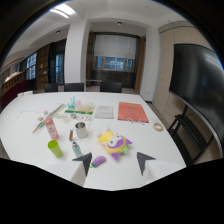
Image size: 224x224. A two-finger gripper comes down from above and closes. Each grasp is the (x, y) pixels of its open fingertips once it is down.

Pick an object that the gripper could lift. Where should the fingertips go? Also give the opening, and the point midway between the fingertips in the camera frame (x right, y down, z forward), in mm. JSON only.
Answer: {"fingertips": [[48, 150], [60, 144]], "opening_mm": 90, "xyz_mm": [-325, 197, 384]}

